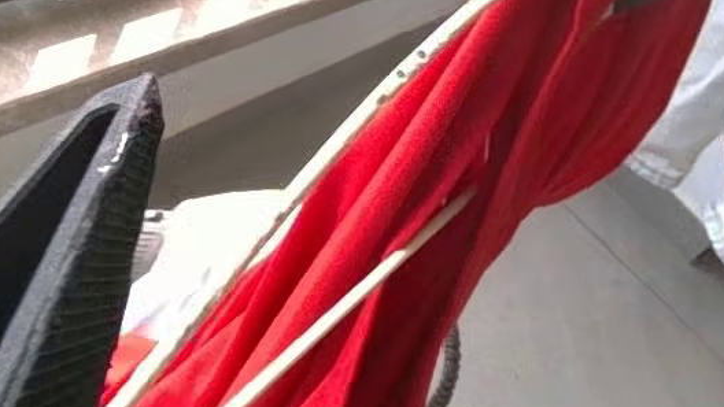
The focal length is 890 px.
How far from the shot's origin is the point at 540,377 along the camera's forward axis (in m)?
1.26

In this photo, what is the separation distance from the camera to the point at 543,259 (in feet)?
4.64

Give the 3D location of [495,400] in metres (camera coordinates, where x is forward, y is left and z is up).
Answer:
(1.202, -0.176, -0.260)

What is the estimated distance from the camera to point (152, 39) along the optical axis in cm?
86.9

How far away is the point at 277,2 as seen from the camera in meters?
1.00

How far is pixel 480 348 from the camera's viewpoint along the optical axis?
125.3 cm

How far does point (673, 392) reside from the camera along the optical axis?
1362 mm

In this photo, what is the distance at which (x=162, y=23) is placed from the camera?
887mm

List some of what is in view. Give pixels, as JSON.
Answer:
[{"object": "hanger", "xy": [368, 102]}, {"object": "garment", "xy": [376, 204]}]

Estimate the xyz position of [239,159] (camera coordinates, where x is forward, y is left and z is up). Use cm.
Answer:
(123.2, 17.0, 6.2)

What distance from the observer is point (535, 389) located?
4.087 ft
